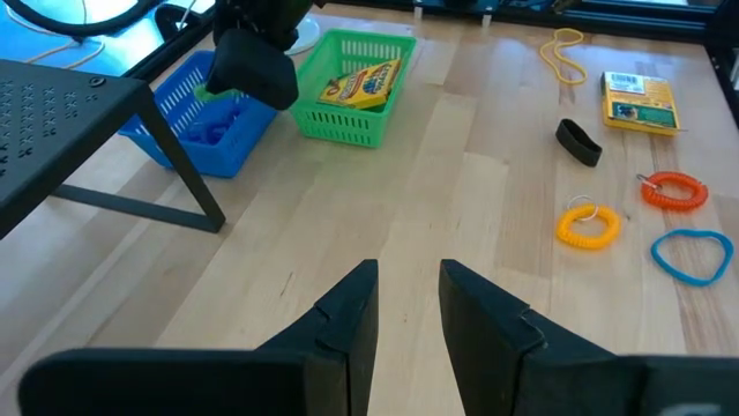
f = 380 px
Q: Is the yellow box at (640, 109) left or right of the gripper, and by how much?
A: 29 cm right.
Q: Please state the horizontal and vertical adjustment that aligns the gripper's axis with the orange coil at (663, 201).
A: 26 cm right / 5 cm down.
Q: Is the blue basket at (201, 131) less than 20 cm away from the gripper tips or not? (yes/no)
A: No.
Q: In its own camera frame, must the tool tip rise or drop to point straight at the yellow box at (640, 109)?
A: Up.
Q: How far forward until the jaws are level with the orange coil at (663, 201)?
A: About 23 cm.
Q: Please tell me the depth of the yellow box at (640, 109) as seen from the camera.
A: About 42 cm.
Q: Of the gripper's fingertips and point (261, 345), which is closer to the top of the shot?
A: The gripper's fingertips.
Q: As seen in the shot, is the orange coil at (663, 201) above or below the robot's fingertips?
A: Above.
